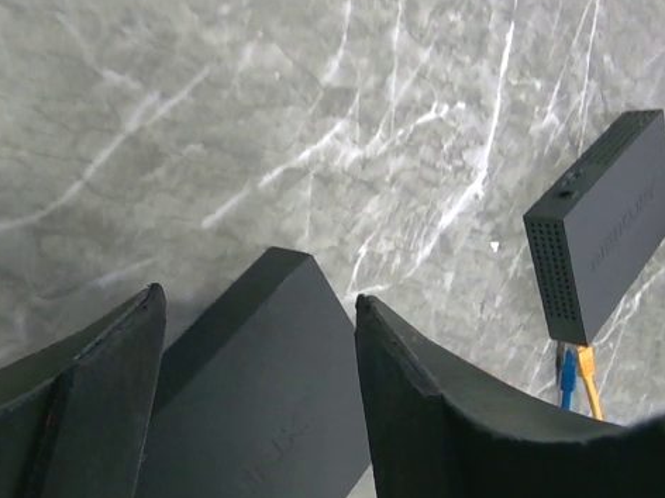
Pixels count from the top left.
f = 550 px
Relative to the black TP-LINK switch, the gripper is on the left.
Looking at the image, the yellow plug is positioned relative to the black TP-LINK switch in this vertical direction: down.
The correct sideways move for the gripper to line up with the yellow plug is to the right.
